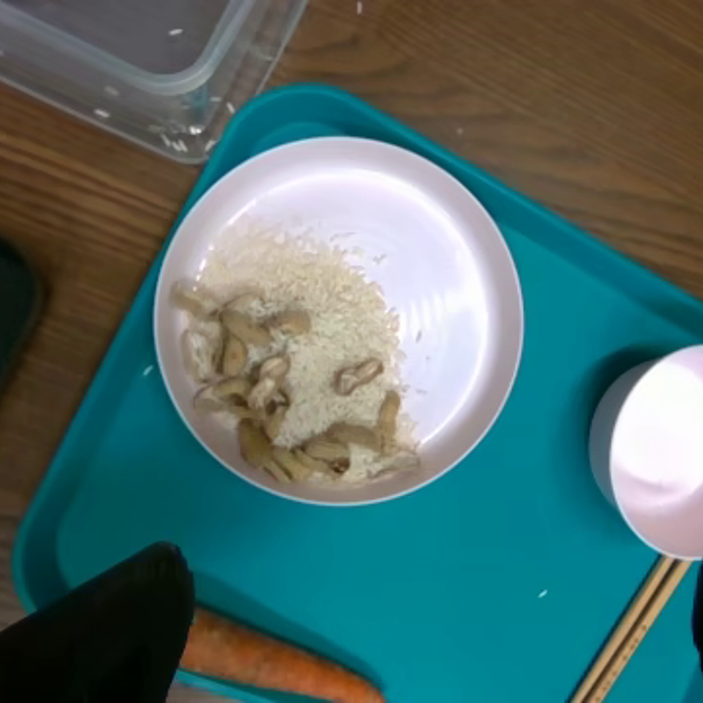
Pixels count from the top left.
Scanning the image from right to left, would you reach the carrot after or before the gripper? after
Swinging the camera to the left, is the carrot lost from view earlier or later than the middle of the current shot? later
